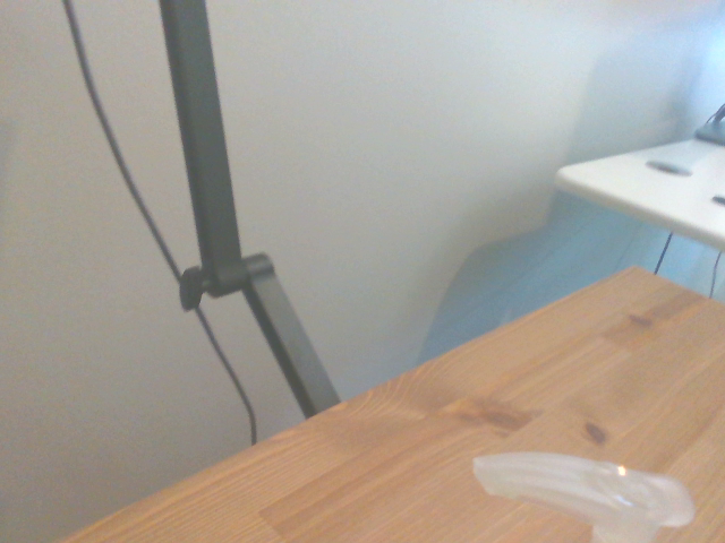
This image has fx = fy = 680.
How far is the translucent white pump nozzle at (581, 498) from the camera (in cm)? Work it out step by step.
True size ≈ 12.6 cm
Edge pixels: (478, 480), (692, 518)
Size in the image = sqrt((692 - 478)^2 + (518 - 480)^2) = 217 px
Depth = focal length * true size / size in the image = 680 * 12.6 / 217 = 39.5 cm
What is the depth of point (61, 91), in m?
0.53
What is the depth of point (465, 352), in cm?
52.0
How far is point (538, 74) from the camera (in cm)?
93.6
